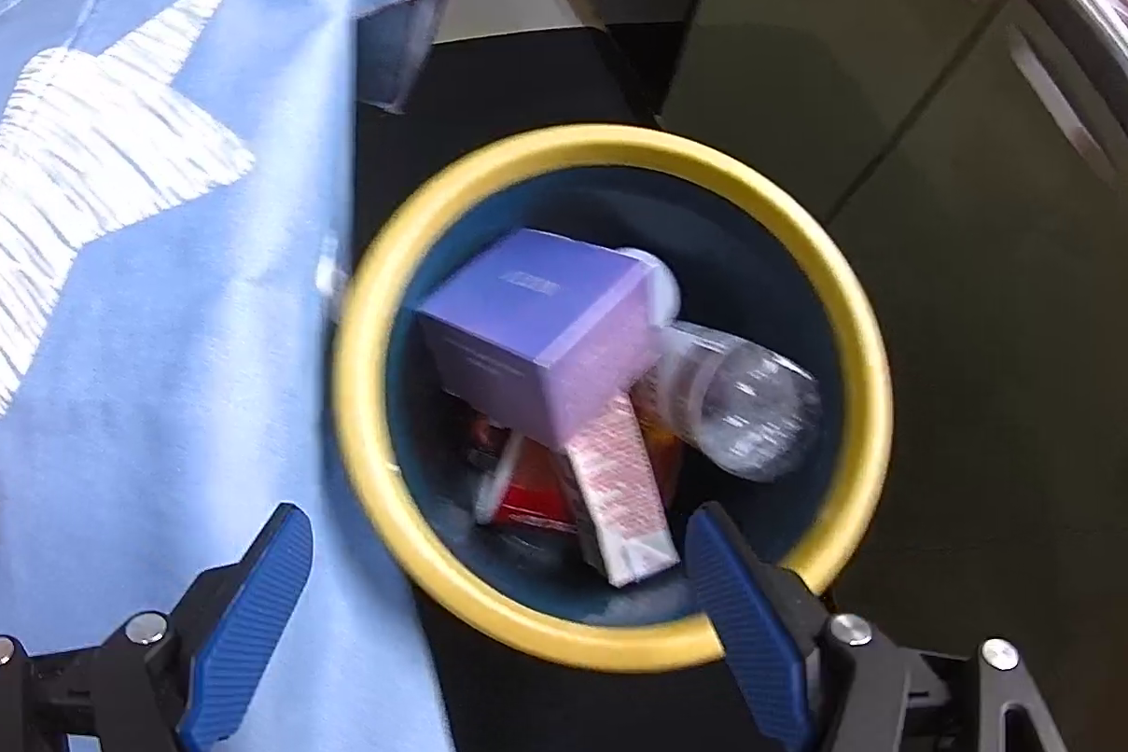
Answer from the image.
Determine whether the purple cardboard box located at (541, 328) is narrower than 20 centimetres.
Yep.

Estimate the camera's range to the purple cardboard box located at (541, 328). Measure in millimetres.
224 millimetres.

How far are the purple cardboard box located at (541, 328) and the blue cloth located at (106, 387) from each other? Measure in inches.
6.4 inches.

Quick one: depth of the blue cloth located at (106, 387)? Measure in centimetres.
16.1 centimetres.

